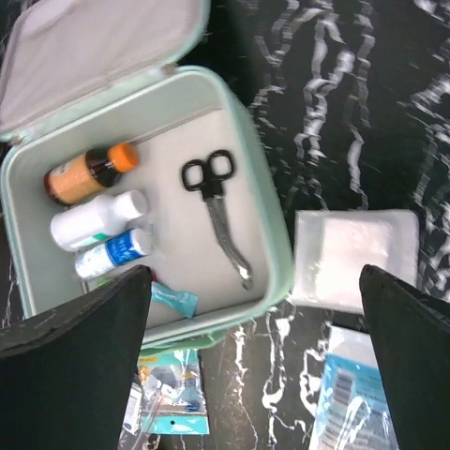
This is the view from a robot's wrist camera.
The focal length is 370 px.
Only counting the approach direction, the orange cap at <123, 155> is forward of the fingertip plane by 22 cm.
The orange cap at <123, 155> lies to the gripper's left.
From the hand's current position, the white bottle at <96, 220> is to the left.
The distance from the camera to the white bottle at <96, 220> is 38 cm.
